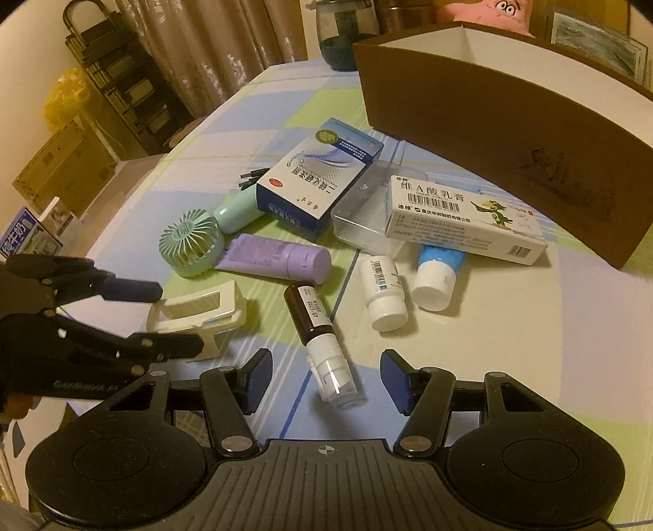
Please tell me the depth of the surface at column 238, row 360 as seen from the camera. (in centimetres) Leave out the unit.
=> 21.9
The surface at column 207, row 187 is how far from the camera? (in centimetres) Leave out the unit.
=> 36.0
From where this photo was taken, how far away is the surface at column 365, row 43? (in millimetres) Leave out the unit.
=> 270
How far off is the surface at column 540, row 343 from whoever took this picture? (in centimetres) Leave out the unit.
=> 17.1
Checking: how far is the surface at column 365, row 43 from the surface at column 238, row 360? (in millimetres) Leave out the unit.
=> 356
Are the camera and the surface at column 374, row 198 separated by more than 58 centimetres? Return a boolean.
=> false
